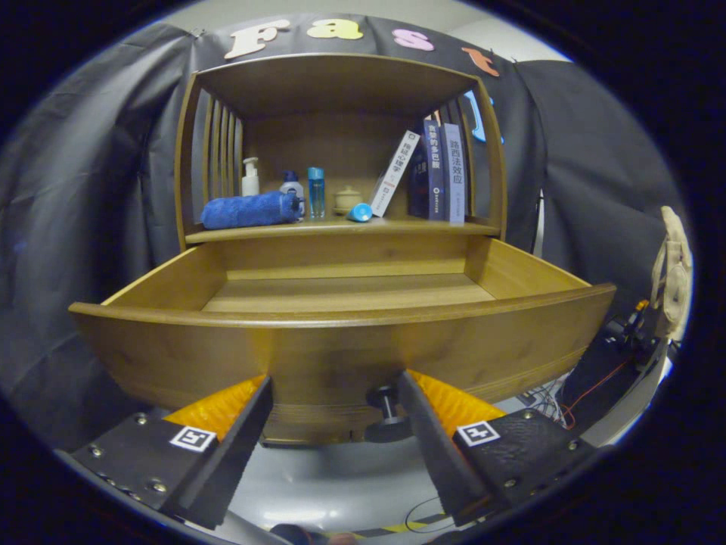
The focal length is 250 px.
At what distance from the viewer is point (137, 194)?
502 millimetres

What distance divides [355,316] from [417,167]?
21.55 inches

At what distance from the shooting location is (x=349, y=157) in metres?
0.639

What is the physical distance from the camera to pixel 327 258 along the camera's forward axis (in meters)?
0.456

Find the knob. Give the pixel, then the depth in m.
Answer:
(386,400), 0.139 m

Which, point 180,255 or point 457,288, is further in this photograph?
point 457,288

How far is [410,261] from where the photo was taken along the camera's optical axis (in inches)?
18.90

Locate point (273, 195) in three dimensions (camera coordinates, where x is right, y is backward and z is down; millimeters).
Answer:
(-151, -388, -154)

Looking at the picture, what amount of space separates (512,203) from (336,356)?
3.369ft

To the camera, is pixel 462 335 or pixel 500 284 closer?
pixel 462 335

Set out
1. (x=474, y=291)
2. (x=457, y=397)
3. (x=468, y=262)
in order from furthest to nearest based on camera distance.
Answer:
(x=468, y=262) > (x=474, y=291) > (x=457, y=397)

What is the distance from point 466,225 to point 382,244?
16.9cm

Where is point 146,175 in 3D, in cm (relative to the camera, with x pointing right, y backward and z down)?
(-68.7, -50.7, -38.0)

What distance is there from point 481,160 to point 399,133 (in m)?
0.357

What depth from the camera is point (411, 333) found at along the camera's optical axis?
13.6cm

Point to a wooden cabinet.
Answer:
(339, 90)

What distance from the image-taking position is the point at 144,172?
0.499 metres

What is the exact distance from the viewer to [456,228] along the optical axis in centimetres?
38.7

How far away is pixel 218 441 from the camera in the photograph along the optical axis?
0.195 ft
